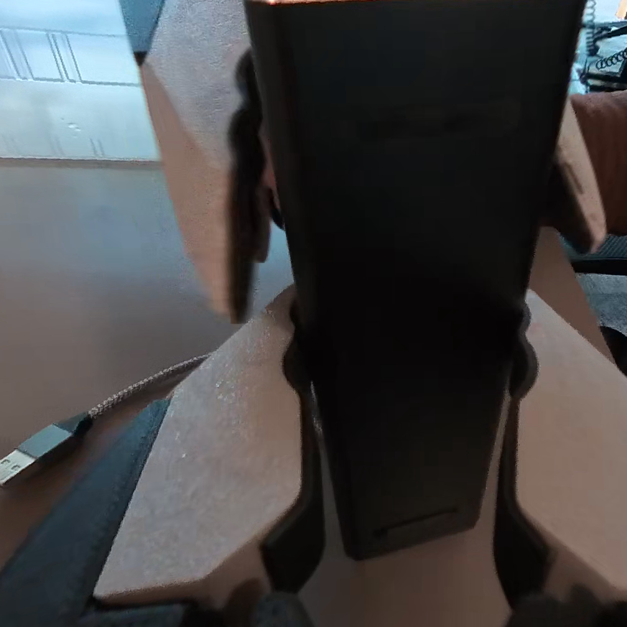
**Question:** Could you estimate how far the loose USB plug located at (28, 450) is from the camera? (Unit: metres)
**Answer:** ~0.200 metres

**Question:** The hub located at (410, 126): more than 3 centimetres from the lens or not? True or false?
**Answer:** true

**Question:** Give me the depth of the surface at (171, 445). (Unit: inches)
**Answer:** ~3.4 inches

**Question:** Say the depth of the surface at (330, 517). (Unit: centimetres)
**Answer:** ~18.5 centimetres

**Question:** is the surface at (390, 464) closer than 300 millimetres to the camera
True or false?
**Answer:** true

